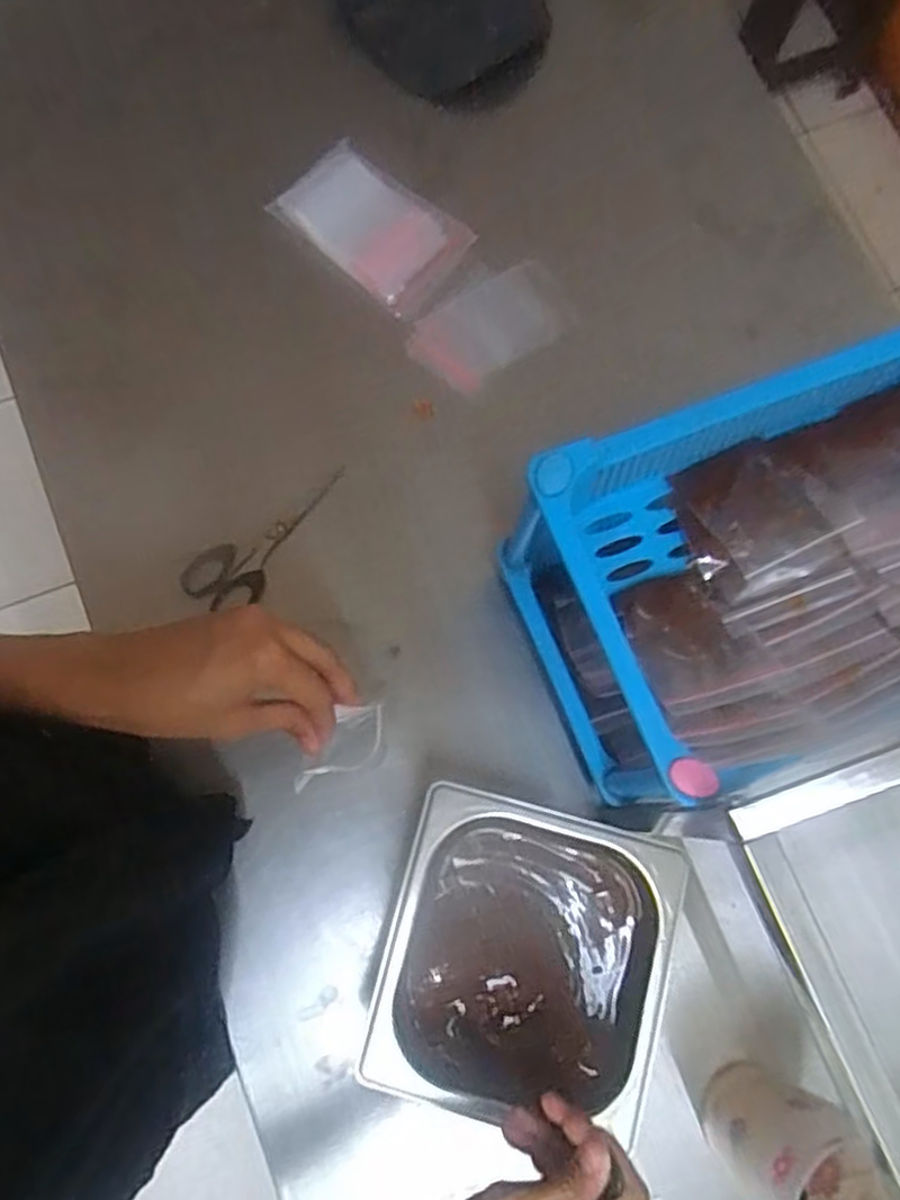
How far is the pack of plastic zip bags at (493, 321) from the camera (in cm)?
65.3
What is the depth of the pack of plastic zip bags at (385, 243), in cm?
65.0
